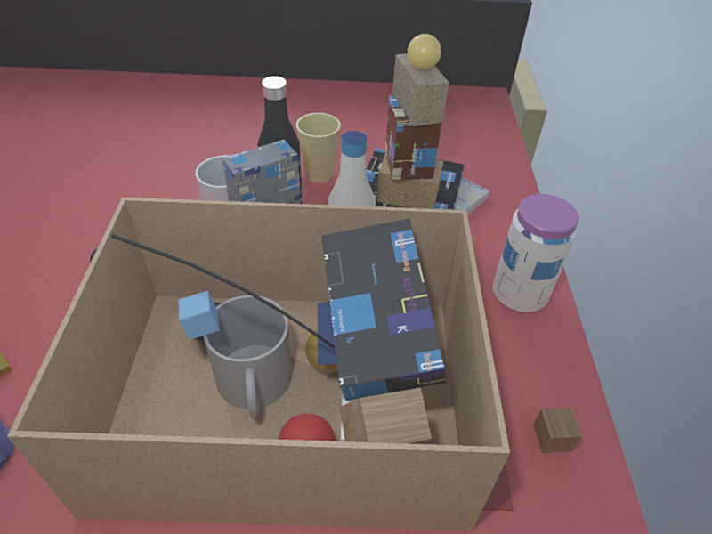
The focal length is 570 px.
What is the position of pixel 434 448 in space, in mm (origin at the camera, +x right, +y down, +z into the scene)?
(63, 145, 458)

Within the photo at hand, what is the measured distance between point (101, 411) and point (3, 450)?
0.104 m

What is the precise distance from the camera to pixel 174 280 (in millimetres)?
756

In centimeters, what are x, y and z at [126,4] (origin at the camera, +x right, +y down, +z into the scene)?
(-44.9, -51.3, 111.8)

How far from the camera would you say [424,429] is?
491 mm

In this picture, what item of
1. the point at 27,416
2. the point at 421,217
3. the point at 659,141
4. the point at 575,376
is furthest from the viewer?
the point at 659,141

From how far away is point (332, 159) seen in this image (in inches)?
37.31

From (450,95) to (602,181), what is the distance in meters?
1.347

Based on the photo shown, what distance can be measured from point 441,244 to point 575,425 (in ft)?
0.834

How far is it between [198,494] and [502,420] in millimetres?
284

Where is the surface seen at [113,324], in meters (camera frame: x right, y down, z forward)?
(-0.271, 0.064, 0.638)

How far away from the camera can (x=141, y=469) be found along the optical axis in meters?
0.491

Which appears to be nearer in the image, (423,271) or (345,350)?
(345,350)

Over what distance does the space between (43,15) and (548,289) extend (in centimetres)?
109.4

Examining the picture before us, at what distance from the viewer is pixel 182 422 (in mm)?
649

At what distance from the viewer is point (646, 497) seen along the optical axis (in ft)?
4.565

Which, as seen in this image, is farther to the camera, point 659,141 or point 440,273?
point 659,141

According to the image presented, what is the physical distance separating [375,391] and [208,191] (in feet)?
1.449

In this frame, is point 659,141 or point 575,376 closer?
point 575,376

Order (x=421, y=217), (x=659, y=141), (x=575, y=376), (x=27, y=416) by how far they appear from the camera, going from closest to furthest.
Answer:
(x=27, y=416), (x=421, y=217), (x=575, y=376), (x=659, y=141)

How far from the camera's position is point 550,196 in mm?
723

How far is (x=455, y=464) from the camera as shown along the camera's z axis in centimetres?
47.3

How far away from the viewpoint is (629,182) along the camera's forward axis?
7.488 ft
